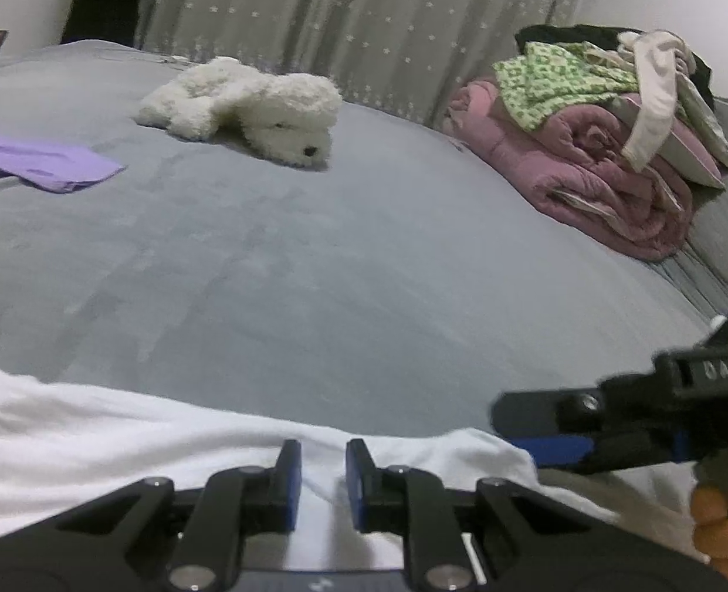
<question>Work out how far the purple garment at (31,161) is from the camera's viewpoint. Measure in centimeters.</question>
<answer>The camera is 30 cm from the purple garment at (31,161).</answer>
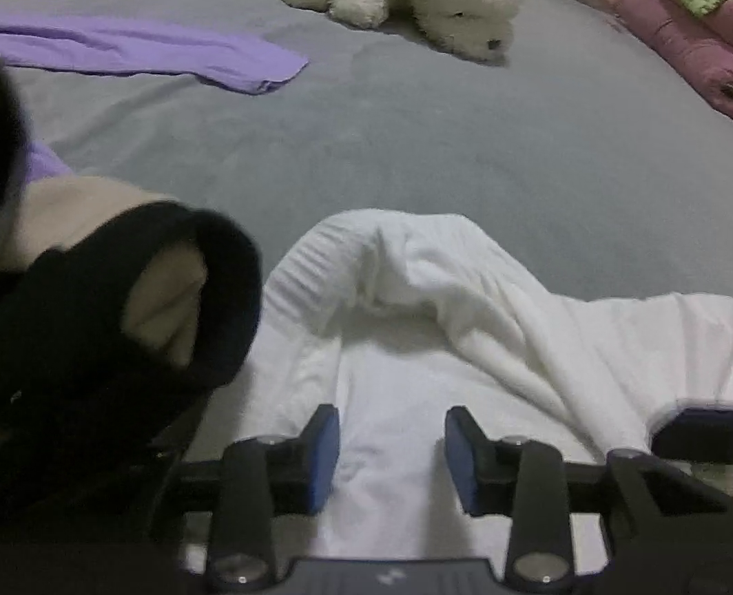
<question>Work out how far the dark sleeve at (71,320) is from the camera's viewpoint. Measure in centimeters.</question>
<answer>The camera is 8 cm from the dark sleeve at (71,320).</answer>
